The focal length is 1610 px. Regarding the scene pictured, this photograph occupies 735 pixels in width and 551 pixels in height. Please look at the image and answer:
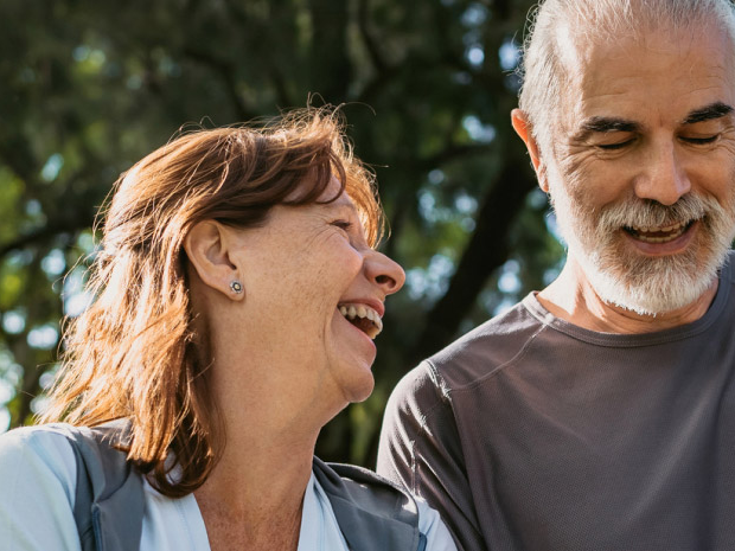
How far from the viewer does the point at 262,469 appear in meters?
2.48

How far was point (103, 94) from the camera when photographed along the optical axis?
34.0ft

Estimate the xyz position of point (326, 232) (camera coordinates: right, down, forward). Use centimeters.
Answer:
(-6, -7, 250)

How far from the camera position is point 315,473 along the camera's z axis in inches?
104

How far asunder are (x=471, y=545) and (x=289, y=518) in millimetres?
335

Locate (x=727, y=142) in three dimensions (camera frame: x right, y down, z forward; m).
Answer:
(0.59, -0.22, 2.63)

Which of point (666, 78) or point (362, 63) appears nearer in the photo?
point (666, 78)

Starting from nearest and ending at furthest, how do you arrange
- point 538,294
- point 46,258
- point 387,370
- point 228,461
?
point 228,461 → point 538,294 → point 387,370 → point 46,258

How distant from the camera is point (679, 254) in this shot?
104 inches

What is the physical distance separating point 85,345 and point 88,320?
0.04 meters

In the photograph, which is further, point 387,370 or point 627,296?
point 387,370

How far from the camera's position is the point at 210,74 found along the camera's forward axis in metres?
9.86

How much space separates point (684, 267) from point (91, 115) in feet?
26.8

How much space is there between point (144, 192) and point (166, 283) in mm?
157

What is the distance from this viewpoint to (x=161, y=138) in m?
9.79

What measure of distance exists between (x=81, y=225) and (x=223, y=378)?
27.1 ft

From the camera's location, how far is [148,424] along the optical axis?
2388 mm

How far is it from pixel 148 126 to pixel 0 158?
4.86 ft

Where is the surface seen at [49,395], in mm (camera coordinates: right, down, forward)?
(-530, 201, 2783)

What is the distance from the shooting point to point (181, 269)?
2.45 m

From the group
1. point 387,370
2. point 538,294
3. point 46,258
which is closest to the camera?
point 538,294

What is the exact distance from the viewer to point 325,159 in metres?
2.58

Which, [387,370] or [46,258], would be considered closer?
[387,370]
